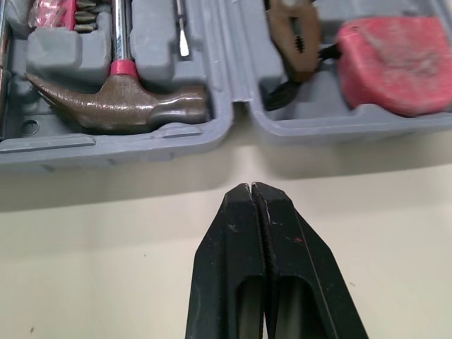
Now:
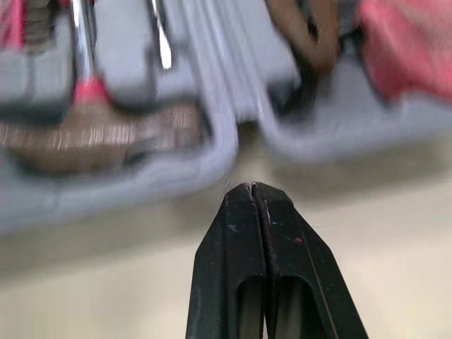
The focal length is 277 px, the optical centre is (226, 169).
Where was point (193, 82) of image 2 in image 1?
[203, 71]
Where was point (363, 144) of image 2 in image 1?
[326, 133]
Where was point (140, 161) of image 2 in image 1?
[158, 125]
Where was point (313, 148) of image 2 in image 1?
[288, 131]
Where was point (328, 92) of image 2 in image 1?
[305, 91]
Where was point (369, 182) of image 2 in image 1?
[328, 163]
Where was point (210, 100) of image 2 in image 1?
[215, 86]
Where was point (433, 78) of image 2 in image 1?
[382, 91]
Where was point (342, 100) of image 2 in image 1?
[315, 99]
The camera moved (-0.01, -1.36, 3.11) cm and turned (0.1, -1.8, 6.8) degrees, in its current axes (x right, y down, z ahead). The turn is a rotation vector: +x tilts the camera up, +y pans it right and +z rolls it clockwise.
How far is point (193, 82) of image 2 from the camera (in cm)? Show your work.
Same point in image 1: (203, 71)
Lens distortion: small
Corrected for the turn = (203, 71) rotated by (-0.1, 1.8, -6.8) degrees = (200, 75)
Disparity in x = 200 - 193 = 7 px, too small to triangulate
Depth by eye ≈ 10.2 cm
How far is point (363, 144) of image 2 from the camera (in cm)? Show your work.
Same point in image 1: (326, 133)
Lens distortion: small
Corrected for the turn = (326, 133) rotated by (-0.1, 1.8, -6.8) degrees = (331, 121)
Disparity in x = 331 - 363 = -32 px
Pixels from centre = 331 - 226 = 105 px
Depth = (focal length * move right - pixels from centre * move ahead) / disparity = (277 * (-0.01) - 105 * 3.11) / (-32) = (-2.77 - 326.55) / (-32) = -329.32 / (-32) = 10.3 cm
